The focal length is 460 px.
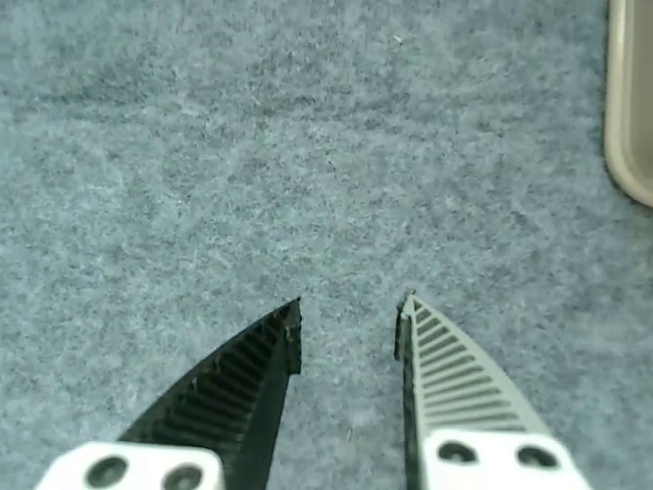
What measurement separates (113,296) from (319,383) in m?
0.068

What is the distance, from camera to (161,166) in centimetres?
14.1

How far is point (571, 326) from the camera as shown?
0.419ft

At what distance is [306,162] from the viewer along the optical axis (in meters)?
0.136

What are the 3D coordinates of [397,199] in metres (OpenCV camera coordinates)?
(0.021, -0.013, 0.133)

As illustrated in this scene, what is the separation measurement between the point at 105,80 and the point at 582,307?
0.155 metres

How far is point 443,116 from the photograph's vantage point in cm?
13.3

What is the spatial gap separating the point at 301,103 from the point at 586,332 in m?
0.103

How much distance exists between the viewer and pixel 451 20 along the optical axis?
133 mm

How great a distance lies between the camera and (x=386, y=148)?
0.134 meters

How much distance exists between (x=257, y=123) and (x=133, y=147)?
40mm

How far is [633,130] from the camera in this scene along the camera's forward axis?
0.397 ft

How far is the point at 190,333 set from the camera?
0.455 feet

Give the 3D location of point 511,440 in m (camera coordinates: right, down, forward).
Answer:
(0.030, 0.032, 0.075)

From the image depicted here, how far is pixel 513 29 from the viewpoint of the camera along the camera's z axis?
0.132 m

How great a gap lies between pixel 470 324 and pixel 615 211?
5.0cm

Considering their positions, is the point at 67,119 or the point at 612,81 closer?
the point at 612,81

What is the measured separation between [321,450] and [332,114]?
0.097 meters

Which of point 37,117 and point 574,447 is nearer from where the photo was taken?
point 574,447

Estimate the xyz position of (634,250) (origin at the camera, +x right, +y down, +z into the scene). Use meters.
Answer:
(0.084, 0.001, 0.127)
